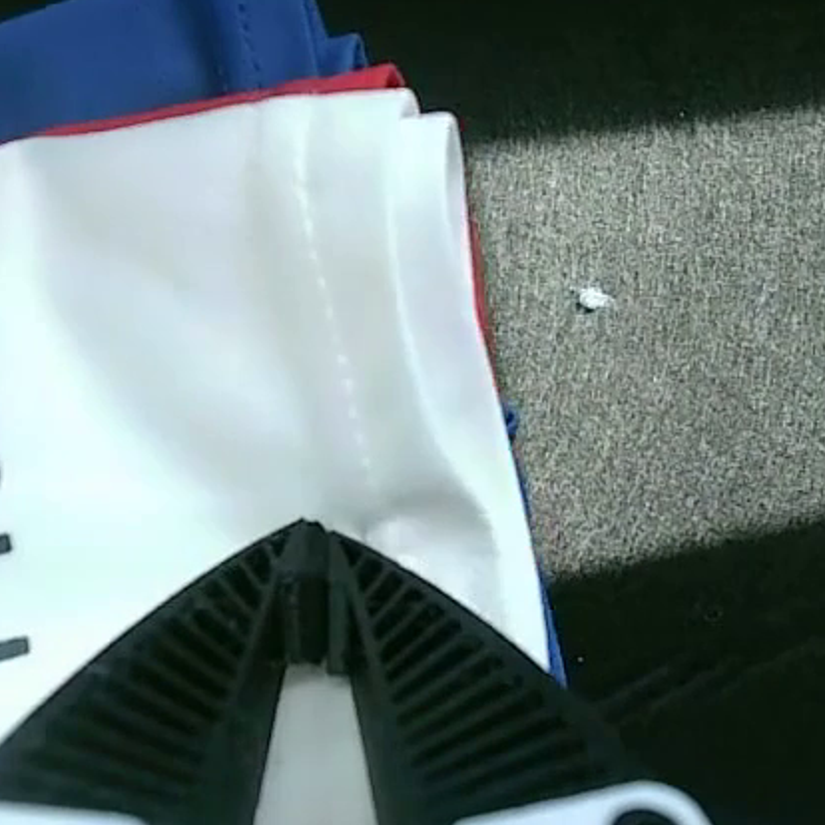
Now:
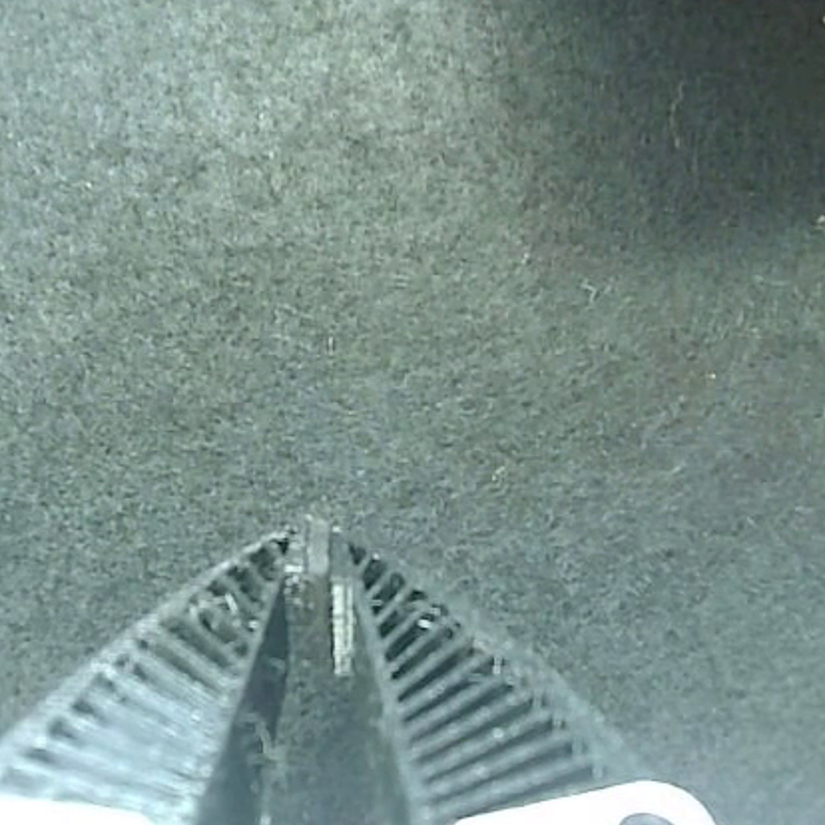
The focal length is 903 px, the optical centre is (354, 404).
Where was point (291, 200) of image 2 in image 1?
out of view
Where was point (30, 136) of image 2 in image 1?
out of view
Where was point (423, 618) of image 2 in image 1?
moved
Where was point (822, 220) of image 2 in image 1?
out of view
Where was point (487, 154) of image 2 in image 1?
out of view
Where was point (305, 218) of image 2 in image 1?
out of view
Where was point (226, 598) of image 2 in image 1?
moved
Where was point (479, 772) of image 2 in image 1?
moved
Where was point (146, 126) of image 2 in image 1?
out of view
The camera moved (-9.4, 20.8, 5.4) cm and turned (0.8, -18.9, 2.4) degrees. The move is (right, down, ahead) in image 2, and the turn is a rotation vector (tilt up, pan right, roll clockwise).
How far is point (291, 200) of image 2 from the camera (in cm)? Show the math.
In image 1: out of view, so can't triangulate
Depth by eye ≈ 15.2 cm
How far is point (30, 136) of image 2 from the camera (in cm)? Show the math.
In image 1: out of view, so can't triangulate
Depth by eye ≈ 15.8 cm
